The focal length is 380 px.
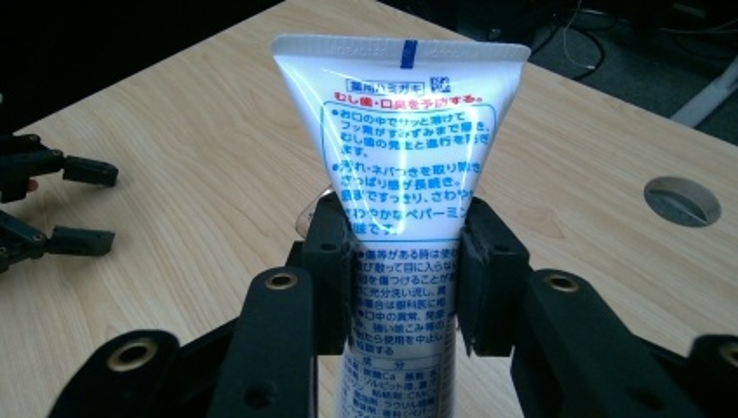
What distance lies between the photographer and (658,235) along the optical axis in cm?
27.0

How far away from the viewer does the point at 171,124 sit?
0.408 m

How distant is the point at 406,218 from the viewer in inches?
3.38

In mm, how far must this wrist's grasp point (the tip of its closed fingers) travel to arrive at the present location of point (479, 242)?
35

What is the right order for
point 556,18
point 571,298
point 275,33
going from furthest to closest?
point 556,18 → point 275,33 → point 571,298

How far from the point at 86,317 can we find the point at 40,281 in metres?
0.064

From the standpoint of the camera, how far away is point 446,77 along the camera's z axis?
3.22 inches

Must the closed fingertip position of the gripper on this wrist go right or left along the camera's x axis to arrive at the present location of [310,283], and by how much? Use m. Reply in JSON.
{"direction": "left", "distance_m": 0.020}

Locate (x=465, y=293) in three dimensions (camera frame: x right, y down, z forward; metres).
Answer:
(0.022, 0.019, 0.086)

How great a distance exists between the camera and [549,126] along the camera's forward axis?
0.348 m

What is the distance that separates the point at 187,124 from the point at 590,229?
396 millimetres

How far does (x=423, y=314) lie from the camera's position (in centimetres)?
8.8

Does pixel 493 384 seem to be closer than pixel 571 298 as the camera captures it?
No

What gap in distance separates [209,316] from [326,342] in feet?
0.726

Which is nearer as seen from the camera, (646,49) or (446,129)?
(446,129)

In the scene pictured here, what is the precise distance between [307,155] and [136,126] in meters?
0.210

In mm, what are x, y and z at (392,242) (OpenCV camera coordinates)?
(6, 8, 87)

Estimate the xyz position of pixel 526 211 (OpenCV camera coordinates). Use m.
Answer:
(0.123, 0.002, 0.294)

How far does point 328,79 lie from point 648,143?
347mm

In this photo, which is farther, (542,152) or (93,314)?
(542,152)

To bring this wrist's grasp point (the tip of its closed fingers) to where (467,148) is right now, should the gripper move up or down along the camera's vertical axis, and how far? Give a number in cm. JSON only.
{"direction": "up", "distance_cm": 2.0}

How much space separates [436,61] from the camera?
0.268ft

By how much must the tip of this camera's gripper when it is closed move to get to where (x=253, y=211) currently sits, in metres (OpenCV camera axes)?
(-0.107, -0.004, 0.210)

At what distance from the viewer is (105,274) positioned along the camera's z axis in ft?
0.988

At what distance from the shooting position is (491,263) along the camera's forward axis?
74mm

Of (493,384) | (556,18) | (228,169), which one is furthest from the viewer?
(556,18)

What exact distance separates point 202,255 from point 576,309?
291 millimetres
